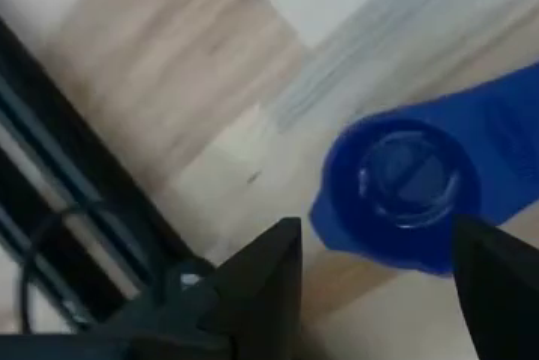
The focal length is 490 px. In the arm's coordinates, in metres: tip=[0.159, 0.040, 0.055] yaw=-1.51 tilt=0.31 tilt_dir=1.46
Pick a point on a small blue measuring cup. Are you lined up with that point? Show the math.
Small blue measuring cup: at (404, 184)
Where the gripper would land: (415, 158)
Gap right in the image ≈ -0.004 m
Gap up in the image ≈ -0.010 m
Image right, in the arm's axes = (cos(yaw), sin(yaw)) = (cos(-1.51), sin(-1.51)) = (0.061, -0.998)
Image up, in the arm's axes = (-sin(yaw), cos(yaw)) = (0.998, 0.061)
Move = gap right × image right + gap up × image up = -0.004 × (0.061, -0.998) + (-0.010) × (0.998, 0.061) = (-0.010, 0.003) m
New position = tip + move = (0.159, 0.040) + (-0.010, 0.003) = (0.149, 0.043) m
Distance to move = √((-0.010)² + 0.003²) = 0.010 m
Lined up (within 0.02 m)? 0.010 < 0.02, so yes
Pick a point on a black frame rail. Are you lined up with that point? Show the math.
Black frame rail: at (5, 83)
Where the gripper would land: (415, 158)
Gap right in the image ≈ -0.174 m
Gap up in the image ≈ 0.020 m
Image right, in the arm's axes = (cos(yaw), sin(yaw)) = (cos(-1.51), sin(-1.51)) = (0.061, -0.998)
Image up, in the arm's axes = (-sin(yaw), cos(yaw)) = (0.998, 0.061)
Move = gap right × image right + gap up × image up = -0.174 × (0.061, -0.998) + 0.020 × (0.998, 0.061) = (0.009, 0.175) m
New position = tip + move = (0.159, 0.040) + (0.009, 0.175) = (0.168, 0.215) m
Distance to move = √(0.009² + 0.175²) = 0.175 m
Lined up (within 0.02 m)? 0.175 ≥ 0.02, so no
